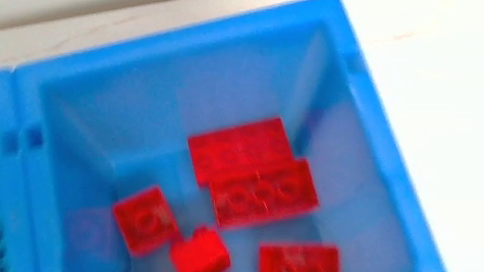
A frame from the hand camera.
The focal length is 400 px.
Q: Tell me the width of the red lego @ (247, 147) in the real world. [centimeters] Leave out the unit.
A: 2.8
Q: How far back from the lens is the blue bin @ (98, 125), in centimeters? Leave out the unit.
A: 21.8
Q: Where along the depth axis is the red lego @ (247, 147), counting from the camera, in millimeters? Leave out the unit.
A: 258
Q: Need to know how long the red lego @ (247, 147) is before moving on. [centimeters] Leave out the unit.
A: 6.3
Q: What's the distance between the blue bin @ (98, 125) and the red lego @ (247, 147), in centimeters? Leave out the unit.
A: 9.4
